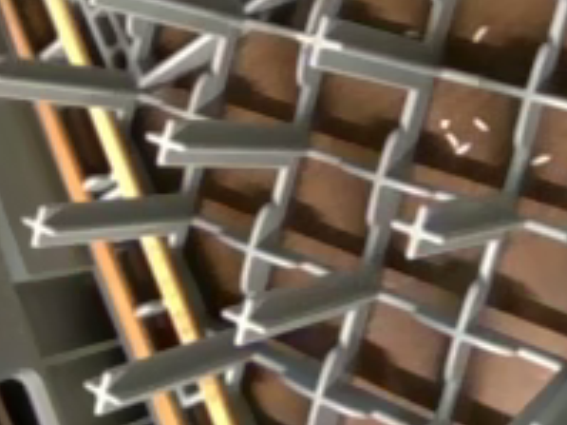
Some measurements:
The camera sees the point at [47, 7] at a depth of 14 inches.
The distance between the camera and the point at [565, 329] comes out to 11 inches.
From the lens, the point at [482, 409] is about 12 inches away.
